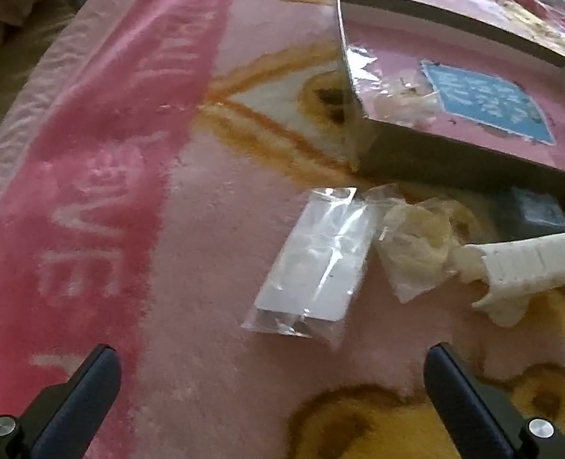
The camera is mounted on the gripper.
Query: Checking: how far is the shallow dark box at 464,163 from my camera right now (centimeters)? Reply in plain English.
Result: The estimated depth of the shallow dark box at 464,163 from the camera is 19.5 cm.
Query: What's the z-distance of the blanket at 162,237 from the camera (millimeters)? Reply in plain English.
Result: From the viewpoint of this photo, the blanket at 162,237 is 179 mm away.
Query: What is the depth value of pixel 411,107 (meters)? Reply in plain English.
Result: Seen from the camera, pixel 411,107 lies at a depth of 0.218 m.
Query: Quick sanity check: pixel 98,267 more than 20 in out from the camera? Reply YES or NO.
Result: NO.
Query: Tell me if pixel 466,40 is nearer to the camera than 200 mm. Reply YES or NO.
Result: NO.
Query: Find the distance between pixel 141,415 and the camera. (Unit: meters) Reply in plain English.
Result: Pixel 141,415 is at a depth of 0.130 m.
